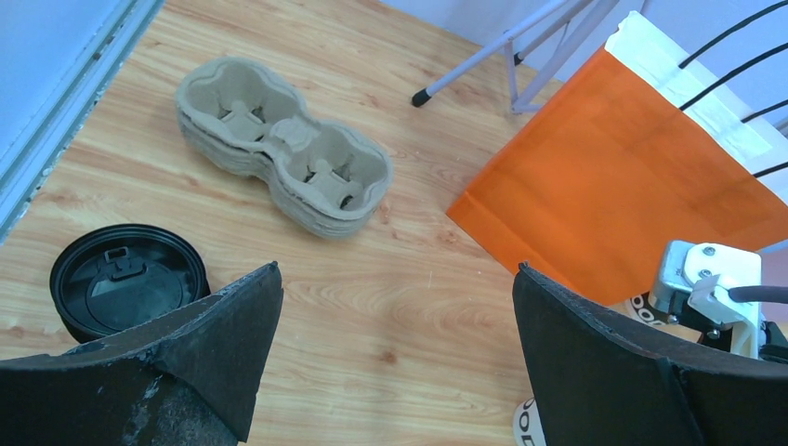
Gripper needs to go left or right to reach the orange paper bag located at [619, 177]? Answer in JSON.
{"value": "right"}

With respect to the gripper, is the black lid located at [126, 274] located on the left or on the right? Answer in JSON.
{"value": "left"}

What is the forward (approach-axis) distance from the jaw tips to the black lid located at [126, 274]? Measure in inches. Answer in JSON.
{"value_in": 2.9}

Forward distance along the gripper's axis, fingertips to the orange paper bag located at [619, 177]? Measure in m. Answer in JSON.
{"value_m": 0.183}

